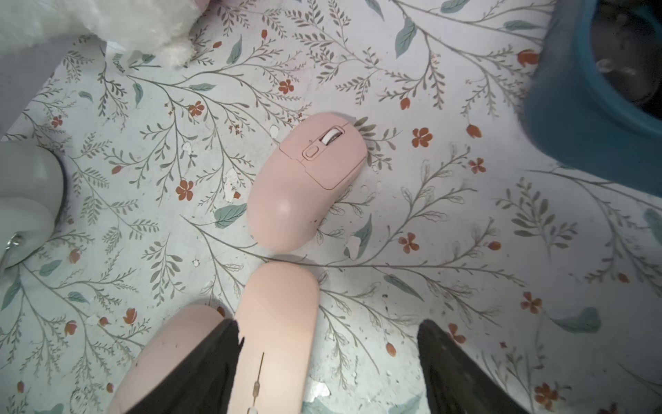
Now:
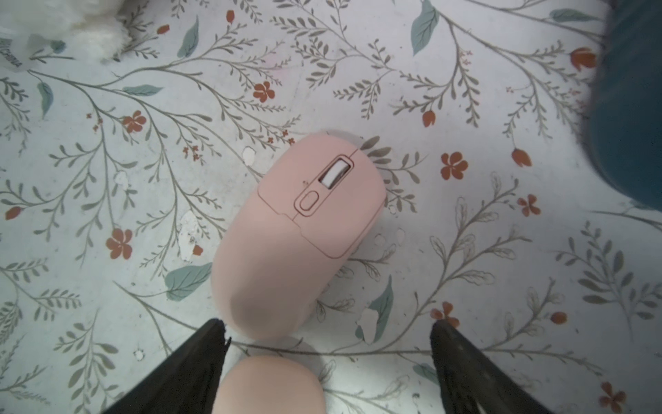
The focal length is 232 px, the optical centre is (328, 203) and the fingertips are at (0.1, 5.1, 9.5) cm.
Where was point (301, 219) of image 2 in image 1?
[306, 162]
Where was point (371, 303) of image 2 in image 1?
[356, 232]
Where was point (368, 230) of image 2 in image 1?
[353, 174]
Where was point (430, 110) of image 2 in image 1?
[406, 97]
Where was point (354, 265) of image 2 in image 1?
[345, 206]
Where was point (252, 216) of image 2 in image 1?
[274, 162]
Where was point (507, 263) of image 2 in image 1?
[458, 206]
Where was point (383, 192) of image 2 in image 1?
[364, 151]
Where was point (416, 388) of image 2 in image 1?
[385, 291]
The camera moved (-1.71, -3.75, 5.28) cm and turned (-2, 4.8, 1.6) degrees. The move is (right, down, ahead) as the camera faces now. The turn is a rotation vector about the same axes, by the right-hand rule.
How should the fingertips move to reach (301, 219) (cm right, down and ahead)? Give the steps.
Match in image 1: (306, 162)
Lens distortion: small
Without the rotation = (306, 162) rotated by (2, -4.8, -1.6) degrees = (285, 154)
Shift in y = 154 - 219 = -65 px
Pixels from centre = 154 - 203 = -49 px
Depth = (focal length * move down - pixels from centre * move ahead) / shift = (232 * (-3.75) - (-49) * 5.28) / (-65) = (-870 - (-258.72)) / (-65) = -611.28 / (-65) = 9.4 cm
Right of the camera = (x - centre x) * depth / focal length = (301 - 328) * 9.4 / 232 = -1.1 cm
Down from the camera = (y - centre y) * depth / focal length = (219 - 203) * 9.4 / 232 = 0.6 cm
From the fingertips = (right, down, depth) - fingertips = (-1.1, 0.6, 9.4) - (0.1, 5.1, 9.5) = (-1.2, -4.5, -0.1) cm
Would closing now pinch that exact spot? no
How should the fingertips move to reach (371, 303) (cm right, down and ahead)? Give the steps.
Match in image 1: (356, 232)
Lens distortion: small
Without the rotation = (356, 232) rotated by (2, -4.8, -1.6) degrees = (337, 223)
Shift in y = 223 - 303 = -80 px
Pixels from centre = 223 - 203 = 20 px
Depth = (focal length * move down - pixels from centre * move ahead) / shift = (232 * (-3.75) - 20 * 5.28) / (-80) = (-870 - 105.6) / (-80) = -975.6 / (-80) = 12.2 cm
Right of the camera ~ 2.3 cm
Down from the camera ~ 4.9 cm
From the fingertips = (right, down, depth) - fingertips = (2.3, 4.9, 12.2) - (0.1, 5.1, 9.5) = (2.2, -0.2, 2.7) cm
Would closing now pinch that exact spot? no
